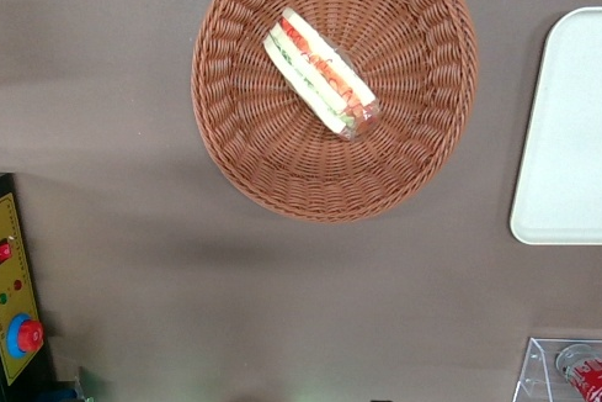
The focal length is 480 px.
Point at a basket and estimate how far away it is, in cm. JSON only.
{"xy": [392, 8], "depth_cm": 49.6}
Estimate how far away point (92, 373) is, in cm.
73.3
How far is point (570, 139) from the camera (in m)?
0.551
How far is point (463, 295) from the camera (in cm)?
64.2
